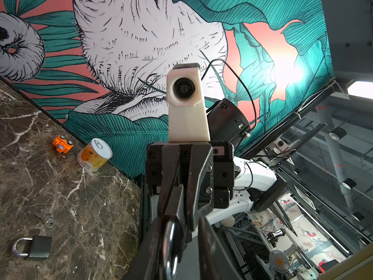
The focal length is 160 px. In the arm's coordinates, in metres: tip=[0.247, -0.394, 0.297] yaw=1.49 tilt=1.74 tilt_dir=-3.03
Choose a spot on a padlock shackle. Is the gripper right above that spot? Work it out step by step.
Padlock shackle: at (169, 244)
Spot straight below the gripper: (177, 225)
Gap right in the picture ~ -0.004 m
Gap up in the picture ~ -0.014 m
Picture right, in the arm's axes = (cos(yaw), sin(yaw)) = (cos(1.49), sin(1.49)) = (0.081, 0.997)
Picture up, in the arm's axes = (-sin(yaw), cos(yaw)) = (-0.997, 0.081)
Move = gap right * picture right + gap up * picture up = -0.004 * (0.081, 0.997) + (-0.014) * (-0.997, 0.081) = (0.014, -0.005) m
New position = tip + move = (0.247, -0.394) + (0.014, -0.005) = (0.261, -0.399) m
Distance to move = sqrt(0.014**2 + (-0.005)**2) = 0.015 m
Lined up (within 0.02 m)? 0.015 < 0.02, so yes
